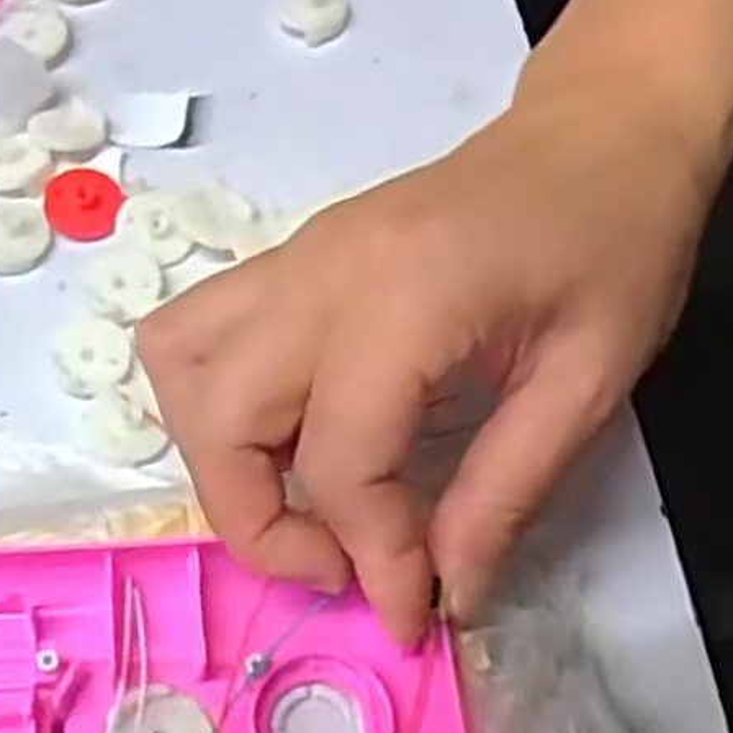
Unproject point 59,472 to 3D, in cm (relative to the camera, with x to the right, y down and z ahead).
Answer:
(-8.2, 2.8, 31.1)

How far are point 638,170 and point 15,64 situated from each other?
0.697 feet

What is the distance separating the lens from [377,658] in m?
0.261

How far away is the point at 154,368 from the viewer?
0.257m

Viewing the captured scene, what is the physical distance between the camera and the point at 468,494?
250 millimetres

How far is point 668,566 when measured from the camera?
30.9 centimetres

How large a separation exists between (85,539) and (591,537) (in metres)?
0.131

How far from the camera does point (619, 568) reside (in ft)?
1.008

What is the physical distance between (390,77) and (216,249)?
0.086 m

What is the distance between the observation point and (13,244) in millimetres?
345

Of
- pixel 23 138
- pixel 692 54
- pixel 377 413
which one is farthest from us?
pixel 23 138

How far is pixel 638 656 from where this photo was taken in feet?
0.977

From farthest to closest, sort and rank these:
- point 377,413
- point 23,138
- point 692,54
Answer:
1. point 23,138
2. point 692,54
3. point 377,413

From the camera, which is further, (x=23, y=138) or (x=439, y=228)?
(x=23, y=138)

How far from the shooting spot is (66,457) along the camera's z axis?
1.030ft

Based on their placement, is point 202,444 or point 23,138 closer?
point 202,444

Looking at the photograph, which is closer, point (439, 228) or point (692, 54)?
point (439, 228)

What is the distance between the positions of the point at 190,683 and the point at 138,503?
4.3cm

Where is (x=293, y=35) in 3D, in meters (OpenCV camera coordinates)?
(-0.024, -0.107, 0.386)

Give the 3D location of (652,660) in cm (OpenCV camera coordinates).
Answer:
(7.1, 7.4, 29.8)

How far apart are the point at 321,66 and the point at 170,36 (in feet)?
0.166

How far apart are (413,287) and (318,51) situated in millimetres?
186

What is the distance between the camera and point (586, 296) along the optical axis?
238 mm
